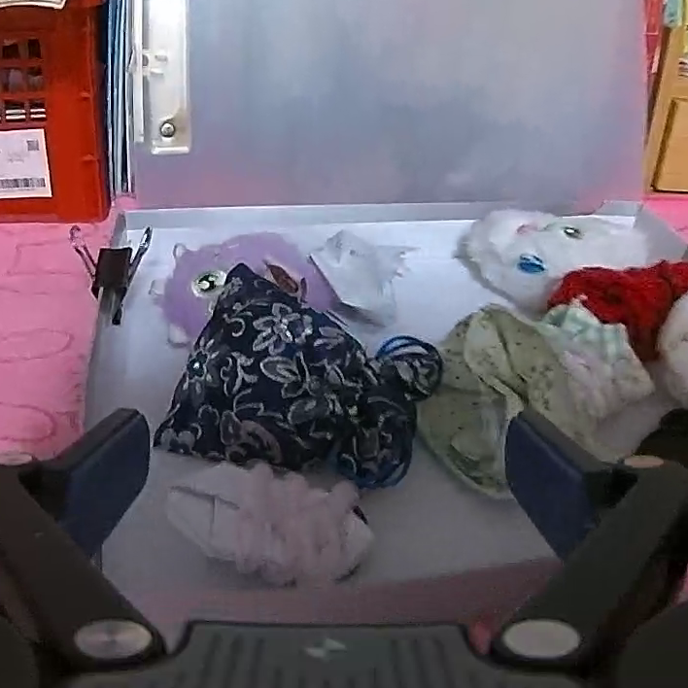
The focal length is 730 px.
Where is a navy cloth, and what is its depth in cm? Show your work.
Position in the image: (278, 387)
Edge pixels: (191, 352), (413, 447)
Size in pixels = √((413 - 191)² + (447 - 352)²) = 241 px
Actual size ≈ 8.7 cm
Depth = focal length · actual size / size in pixels = 730 · 8.7 / 241 = 26.4 cm
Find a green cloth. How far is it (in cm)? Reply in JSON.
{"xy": [504, 369], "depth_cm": 23.9}
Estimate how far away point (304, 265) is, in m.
0.33
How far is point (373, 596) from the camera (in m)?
0.18
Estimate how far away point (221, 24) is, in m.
0.37
